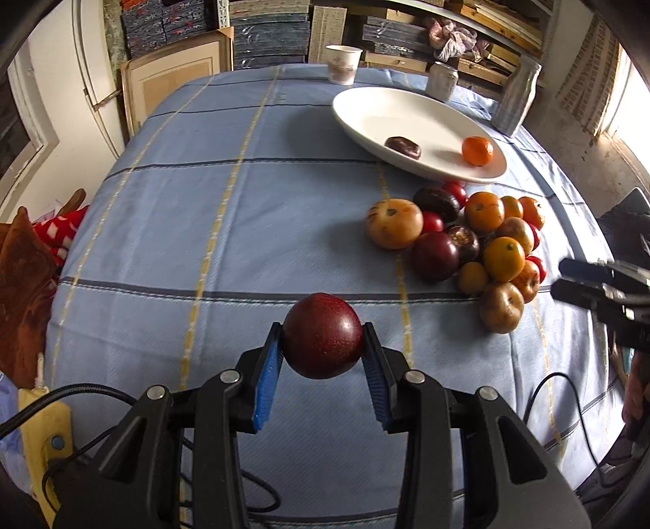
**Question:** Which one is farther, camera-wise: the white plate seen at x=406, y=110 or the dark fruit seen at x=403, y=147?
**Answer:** Looks like the white plate.

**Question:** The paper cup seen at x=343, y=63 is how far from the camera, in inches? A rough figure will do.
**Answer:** 14 inches from the camera.

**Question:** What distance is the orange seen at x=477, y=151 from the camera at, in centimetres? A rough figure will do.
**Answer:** Approximately 25 centimetres.

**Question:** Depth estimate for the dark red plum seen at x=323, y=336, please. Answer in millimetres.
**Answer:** That's 102 millimetres.

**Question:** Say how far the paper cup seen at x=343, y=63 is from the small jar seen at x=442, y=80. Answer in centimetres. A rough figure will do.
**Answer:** Roughly 22 centimetres.

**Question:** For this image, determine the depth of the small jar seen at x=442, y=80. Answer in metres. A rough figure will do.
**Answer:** It's about 0.38 metres away.

